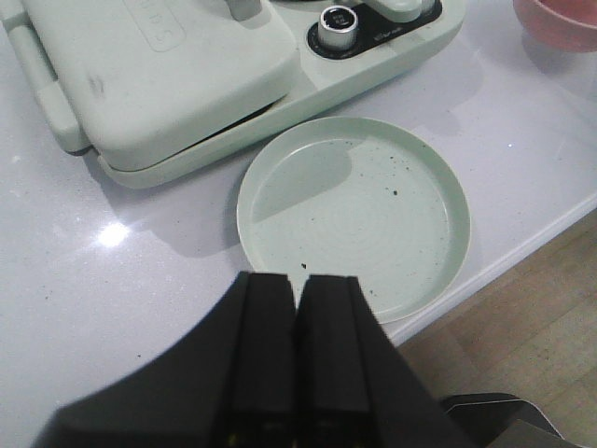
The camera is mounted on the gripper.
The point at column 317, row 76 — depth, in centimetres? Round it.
Roughly 38 cm.
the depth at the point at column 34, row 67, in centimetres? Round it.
Maybe 35 cm.
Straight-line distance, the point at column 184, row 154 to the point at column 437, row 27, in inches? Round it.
Roughly 10 in in a straight line.
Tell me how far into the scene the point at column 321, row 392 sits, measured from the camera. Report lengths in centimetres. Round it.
Its depth is about 7 cm.
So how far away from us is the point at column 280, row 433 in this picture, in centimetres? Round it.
Roughly 7 cm from the viewpoint.
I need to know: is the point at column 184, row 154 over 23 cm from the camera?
Yes
